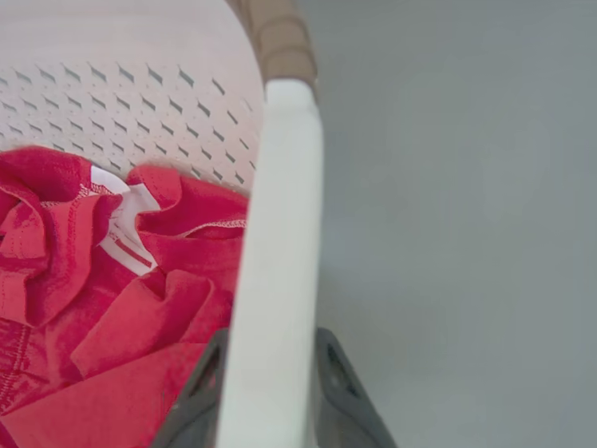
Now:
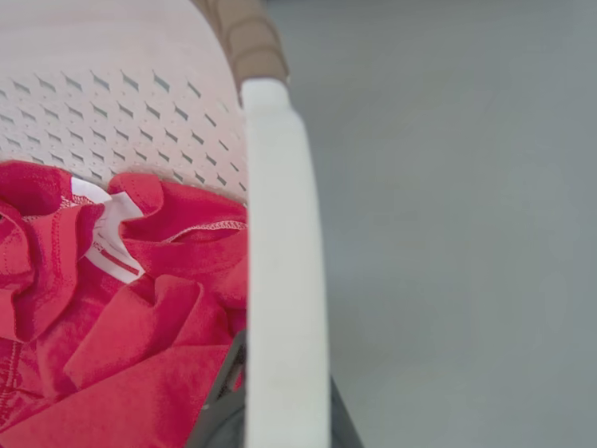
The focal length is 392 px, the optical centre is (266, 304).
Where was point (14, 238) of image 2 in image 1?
[31, 223]
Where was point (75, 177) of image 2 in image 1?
[95, 166]
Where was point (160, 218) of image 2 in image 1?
[176, 212]
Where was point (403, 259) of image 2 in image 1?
[416, 269]
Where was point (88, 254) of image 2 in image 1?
[103, 243]
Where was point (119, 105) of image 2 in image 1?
[142, 97]
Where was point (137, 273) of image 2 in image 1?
[150, 266]
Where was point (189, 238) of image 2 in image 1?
[203, 234]
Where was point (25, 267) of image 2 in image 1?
[40, 252]
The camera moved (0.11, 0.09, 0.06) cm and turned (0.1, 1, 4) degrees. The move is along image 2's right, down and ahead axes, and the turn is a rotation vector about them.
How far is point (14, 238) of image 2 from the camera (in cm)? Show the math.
Same point in image 1: (31, 223)
Lens distortion: small
Without the rotation = (31, 223) rotated by (-0.1, -1, -4) degrees = (17, 240)
Disparity in x = 17 - 14 = 3 px, too small to triangulate
Estimated depth ≈ 20.6 cm
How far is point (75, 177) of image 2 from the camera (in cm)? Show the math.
Same point in image 1: (95, 166)
Lens distortion: small
Without the rotation = (95, 166) rotated by (-0.1, -1, -4) degrees = (78, 178)
Disparity in x = 78 - 75 = 3 px, too small to triangulate
Estimated depth ≈ 21.0 cm
